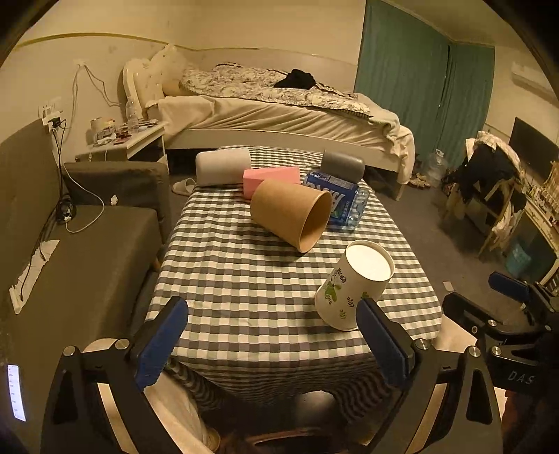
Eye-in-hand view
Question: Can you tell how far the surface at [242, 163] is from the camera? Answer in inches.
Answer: 14.8 inches.

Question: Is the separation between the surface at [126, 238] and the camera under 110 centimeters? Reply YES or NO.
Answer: YES.

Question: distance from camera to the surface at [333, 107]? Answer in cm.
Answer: 113.2 centimeters.

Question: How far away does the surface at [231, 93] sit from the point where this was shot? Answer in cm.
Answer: 120.1 centimeters.

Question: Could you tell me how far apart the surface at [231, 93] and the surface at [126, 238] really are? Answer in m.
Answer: 1.197 meters.

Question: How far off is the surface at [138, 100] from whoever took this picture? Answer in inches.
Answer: 39.9 inches.

